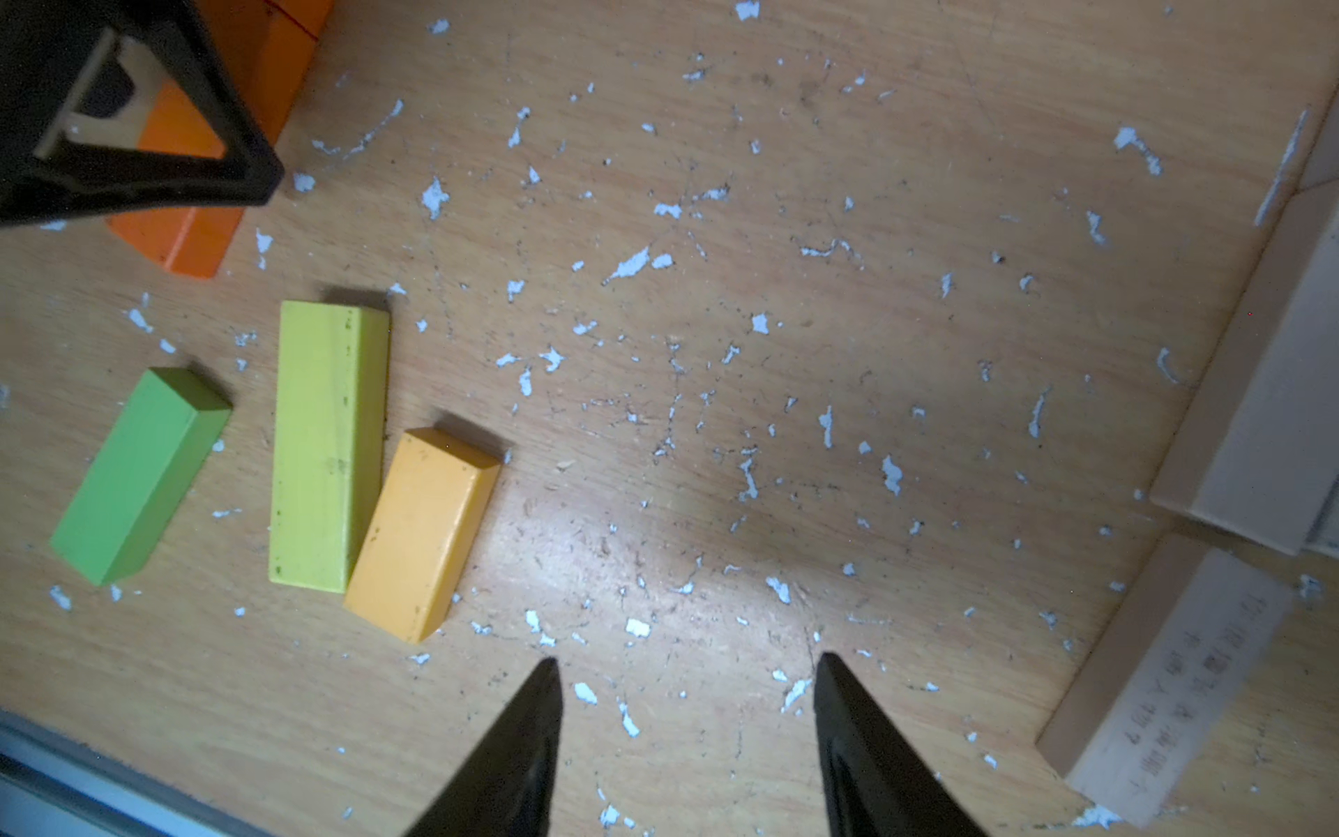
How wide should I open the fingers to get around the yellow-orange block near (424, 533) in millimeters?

32 millimeters

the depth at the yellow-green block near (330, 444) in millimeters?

154 millimeters

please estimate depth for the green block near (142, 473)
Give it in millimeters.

165 millimeters

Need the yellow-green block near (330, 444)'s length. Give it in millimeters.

89 millimeters

